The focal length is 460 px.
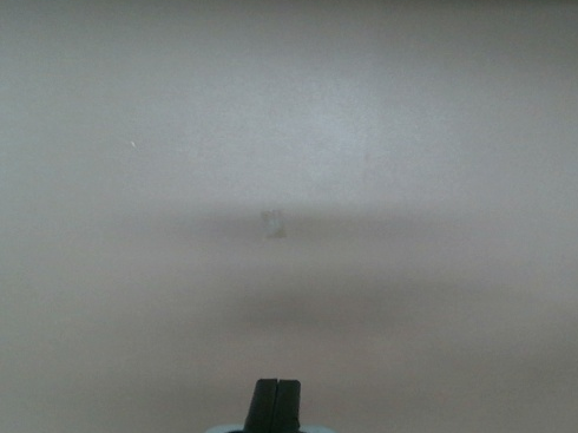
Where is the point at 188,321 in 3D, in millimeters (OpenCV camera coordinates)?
(-105, 110, 478)

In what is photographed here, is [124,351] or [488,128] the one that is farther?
[124,351]

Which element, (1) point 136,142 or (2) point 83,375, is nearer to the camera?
(1) point 136,142

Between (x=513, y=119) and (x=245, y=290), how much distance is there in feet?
1.032

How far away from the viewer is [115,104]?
45.8 centimetres

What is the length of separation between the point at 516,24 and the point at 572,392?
0.379 metres

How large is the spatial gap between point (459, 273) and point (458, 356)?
0.294 feet

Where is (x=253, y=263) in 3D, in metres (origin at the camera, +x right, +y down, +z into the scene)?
(-0.036, 0.048, 0.467)

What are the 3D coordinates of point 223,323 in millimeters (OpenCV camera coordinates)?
(-68, 112, 476)

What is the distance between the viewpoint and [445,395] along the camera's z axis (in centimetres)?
47.0

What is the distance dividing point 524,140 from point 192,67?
0.330 meters

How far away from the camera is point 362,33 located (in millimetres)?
437

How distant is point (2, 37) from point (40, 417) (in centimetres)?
39.6

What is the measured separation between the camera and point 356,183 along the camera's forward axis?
453mm

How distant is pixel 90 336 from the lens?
1.594 ft

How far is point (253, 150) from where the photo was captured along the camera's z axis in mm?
455

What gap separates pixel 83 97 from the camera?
45.9cm

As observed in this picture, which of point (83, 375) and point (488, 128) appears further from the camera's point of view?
point (83, 375)

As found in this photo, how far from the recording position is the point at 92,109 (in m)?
0.460

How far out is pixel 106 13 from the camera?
0.450 m

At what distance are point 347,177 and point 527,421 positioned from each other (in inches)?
12.77
